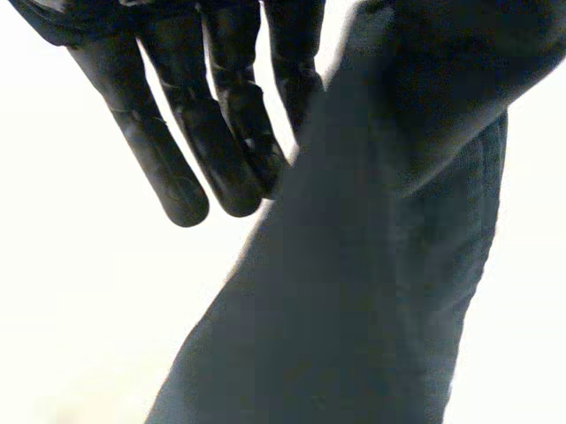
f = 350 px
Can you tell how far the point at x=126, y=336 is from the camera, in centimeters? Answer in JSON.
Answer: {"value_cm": 51.1}
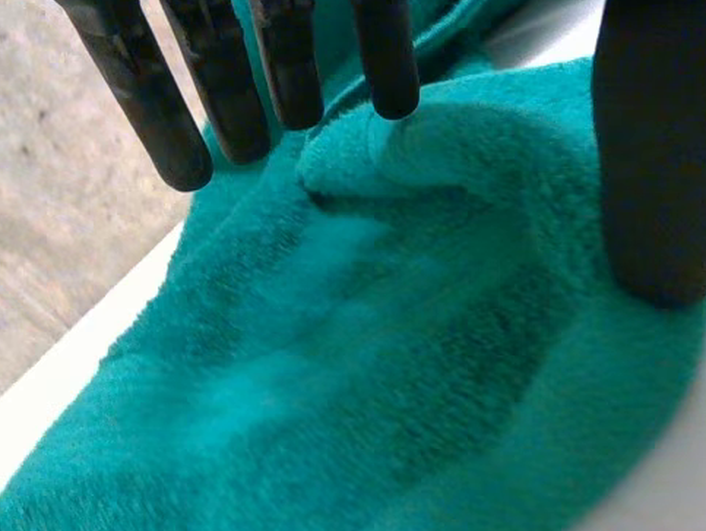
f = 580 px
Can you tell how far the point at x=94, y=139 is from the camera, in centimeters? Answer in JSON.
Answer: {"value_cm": 59.0}
